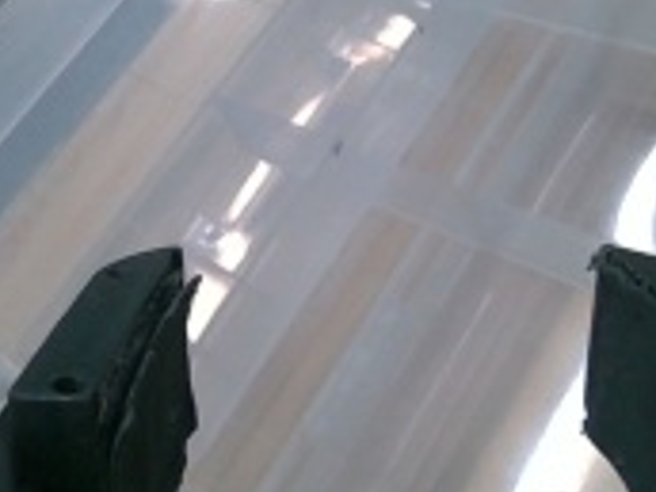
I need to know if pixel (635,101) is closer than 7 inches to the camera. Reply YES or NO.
NO

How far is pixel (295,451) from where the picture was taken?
I'd estimate 13.5 inches.

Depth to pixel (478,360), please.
That's 13.5 inches.

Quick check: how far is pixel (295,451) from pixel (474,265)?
Roughly 4.4 inches.

